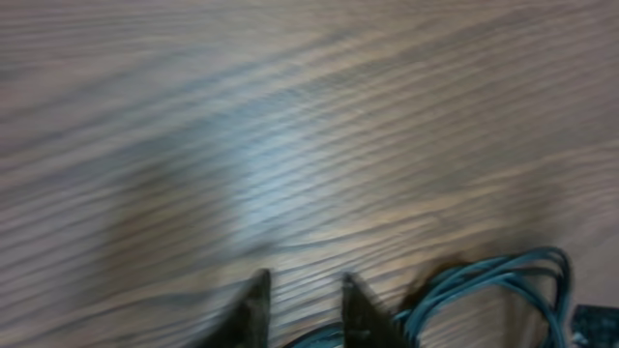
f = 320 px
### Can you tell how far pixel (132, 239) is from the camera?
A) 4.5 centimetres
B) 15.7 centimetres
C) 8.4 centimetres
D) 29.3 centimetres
B

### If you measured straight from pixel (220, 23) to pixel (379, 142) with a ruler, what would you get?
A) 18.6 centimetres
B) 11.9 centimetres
B

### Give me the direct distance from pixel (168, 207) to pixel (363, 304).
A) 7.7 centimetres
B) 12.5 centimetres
B

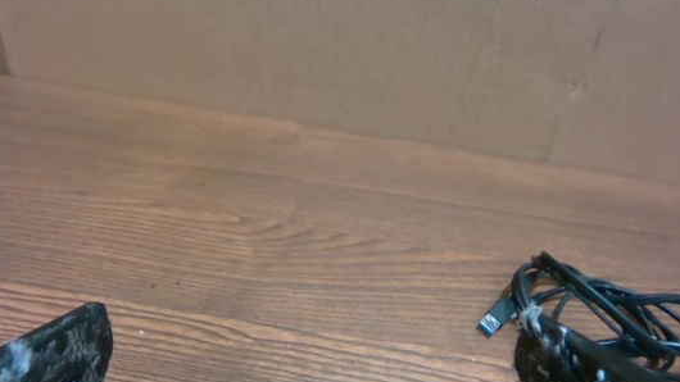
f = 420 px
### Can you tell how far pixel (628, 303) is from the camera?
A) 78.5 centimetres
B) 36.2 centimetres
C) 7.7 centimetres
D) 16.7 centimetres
B

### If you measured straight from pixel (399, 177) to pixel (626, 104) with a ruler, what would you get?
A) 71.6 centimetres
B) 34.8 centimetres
B

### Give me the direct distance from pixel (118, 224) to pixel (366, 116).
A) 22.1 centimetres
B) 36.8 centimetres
B

